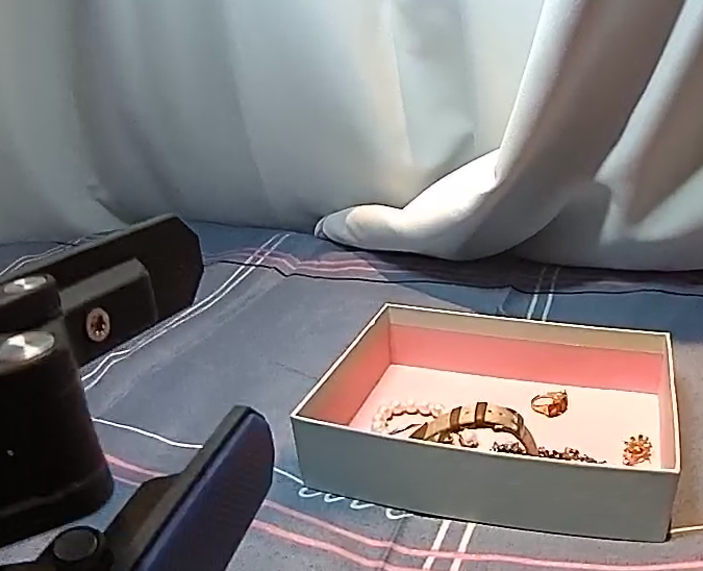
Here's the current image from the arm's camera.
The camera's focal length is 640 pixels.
Report the depth value at point (x=535, y=168). In centimetres, please.
=> About 46.9 cm
How much distance lies between point (x=578, y=568) and point (x=471, y=274), point to point? In centimetres, please.
=> About 36.2 cm
How far does point (x=471, y=274) lie from the point of view of this shot? In centimetres, please.
=> About 60.2 cm
Give me the range from the camera to point (x=470, y=324). In centimetres, please.
=> About 43.4 cm
Let me know the depth of point (x=178, y=131). In centimetres, please.
=> About 69.9 cm
Estimate the distance from the camera to point (x=675, y=131). In centimetres, please.
=> About 42.1 cm
How far is point (x=672, y=34) from where the picture was taken? In centimetres, please.
=> About 38.3 cm
